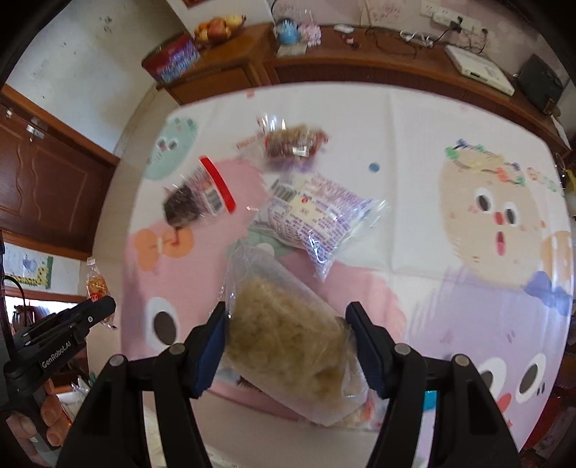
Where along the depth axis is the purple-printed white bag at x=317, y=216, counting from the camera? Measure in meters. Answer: 0.156 m.
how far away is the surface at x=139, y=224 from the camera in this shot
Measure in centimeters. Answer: 25.5 cm.
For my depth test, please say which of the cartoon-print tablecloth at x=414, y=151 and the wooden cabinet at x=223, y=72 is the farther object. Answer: The wooden cabinet.
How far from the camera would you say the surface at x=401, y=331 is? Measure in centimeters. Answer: 16.1 cm.
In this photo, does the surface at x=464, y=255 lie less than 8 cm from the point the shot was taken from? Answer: No.
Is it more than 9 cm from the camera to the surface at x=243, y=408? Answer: Yes.
